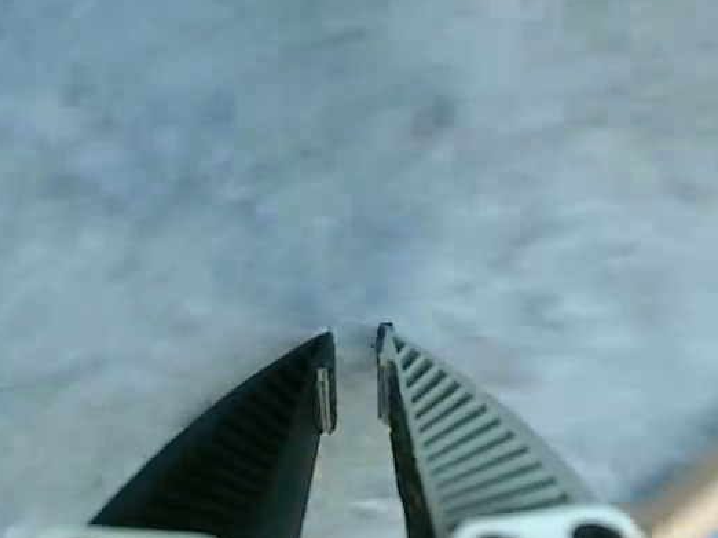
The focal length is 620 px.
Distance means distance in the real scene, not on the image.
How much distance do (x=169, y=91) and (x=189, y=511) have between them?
2.70 inches

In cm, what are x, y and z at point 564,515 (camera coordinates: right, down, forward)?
(2.5, 3.0, 7.7)

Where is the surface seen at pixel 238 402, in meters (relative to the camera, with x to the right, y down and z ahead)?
(-0.020, 0.023, 0.105)

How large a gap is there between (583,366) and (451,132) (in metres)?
0.058

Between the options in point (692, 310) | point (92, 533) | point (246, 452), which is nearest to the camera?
point (92, 533)

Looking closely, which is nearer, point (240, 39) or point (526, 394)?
point (240, 39)

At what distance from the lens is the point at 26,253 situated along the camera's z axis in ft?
0.396

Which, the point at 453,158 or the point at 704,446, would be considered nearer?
the point at 453,158

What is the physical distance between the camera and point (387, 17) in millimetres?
103

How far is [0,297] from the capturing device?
0.124 meters

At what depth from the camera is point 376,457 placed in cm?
14.0

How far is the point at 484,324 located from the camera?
0.127 meters

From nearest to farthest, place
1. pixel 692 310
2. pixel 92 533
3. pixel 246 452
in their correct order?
pixel 92 533 → pixel 246 452 → pixel 692 310

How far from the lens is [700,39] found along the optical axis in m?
0.105

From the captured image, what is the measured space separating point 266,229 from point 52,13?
5.0 cm

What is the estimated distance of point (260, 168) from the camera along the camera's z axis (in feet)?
0.374

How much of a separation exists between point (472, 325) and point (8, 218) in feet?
0.301

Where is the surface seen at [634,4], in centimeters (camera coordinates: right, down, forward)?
(4.6, -4.4, 10.3)

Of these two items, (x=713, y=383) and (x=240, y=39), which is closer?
(x=240, y=39)

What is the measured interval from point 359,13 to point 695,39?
2.25 inches

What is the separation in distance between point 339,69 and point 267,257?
3.8 centimetres

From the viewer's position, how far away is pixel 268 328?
0.418 ft

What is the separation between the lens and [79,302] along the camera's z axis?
12.5cm
